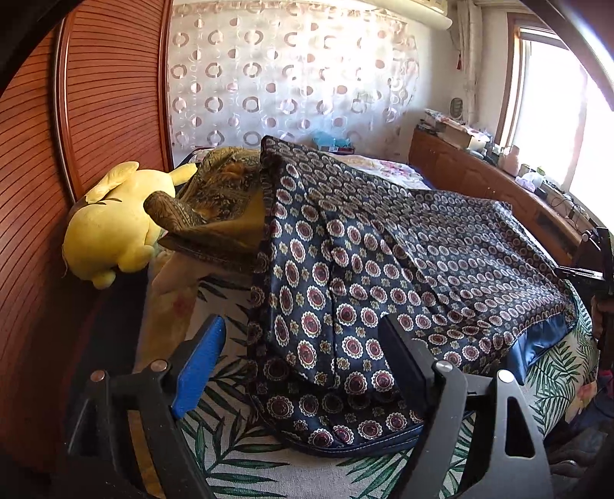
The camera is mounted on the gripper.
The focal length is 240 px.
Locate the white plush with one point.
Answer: I'd need a view that shows the white plush, and this one doesn't.
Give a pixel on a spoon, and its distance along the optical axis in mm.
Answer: I'd need a view that shows the spoon, and this one doesn't.
